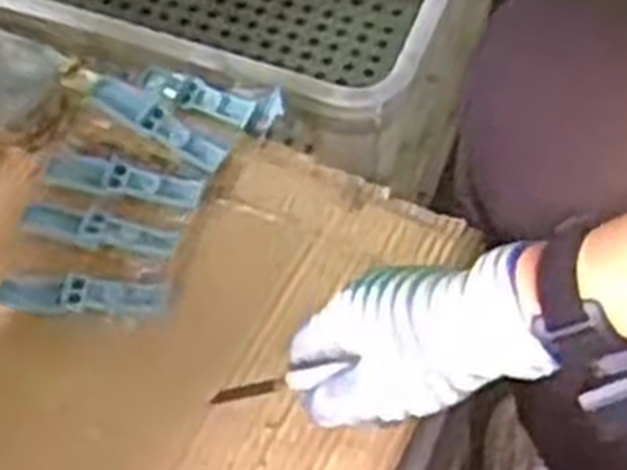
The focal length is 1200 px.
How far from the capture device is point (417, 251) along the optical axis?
707 millimetres

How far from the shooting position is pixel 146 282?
0.693m

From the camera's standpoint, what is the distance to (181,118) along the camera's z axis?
74.9cm

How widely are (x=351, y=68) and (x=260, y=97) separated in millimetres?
441

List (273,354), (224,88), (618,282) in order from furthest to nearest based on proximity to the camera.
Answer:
1. (224,88)
2. (273,354)
3. (618,282)

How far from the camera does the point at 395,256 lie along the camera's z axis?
702mm

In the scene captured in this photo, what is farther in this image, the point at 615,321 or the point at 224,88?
the point at 224,88

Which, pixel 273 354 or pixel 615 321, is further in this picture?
pixel 273 354

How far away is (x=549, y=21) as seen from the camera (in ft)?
1.951

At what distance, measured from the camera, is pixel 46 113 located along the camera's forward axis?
732 millimetres

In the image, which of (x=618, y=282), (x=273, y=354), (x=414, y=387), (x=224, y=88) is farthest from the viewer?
(x=224, y=88)

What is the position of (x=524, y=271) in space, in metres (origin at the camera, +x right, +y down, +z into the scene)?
(0.099, 0.017, 0.563)

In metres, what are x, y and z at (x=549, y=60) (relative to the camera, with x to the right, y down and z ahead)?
(0.121, -0.090, 0.606)

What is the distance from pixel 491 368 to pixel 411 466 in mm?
91

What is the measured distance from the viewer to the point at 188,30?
1215mm

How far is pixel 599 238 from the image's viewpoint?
534 millimetres

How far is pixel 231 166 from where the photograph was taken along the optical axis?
0.738m

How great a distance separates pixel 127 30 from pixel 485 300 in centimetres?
35.9

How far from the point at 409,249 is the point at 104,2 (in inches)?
25.45

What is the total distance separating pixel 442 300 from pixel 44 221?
25.4 centimetres

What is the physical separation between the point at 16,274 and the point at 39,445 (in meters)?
0.100

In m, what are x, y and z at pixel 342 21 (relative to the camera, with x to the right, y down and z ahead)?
(0.029, -0.218, 1.211)

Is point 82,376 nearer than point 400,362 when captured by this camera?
No
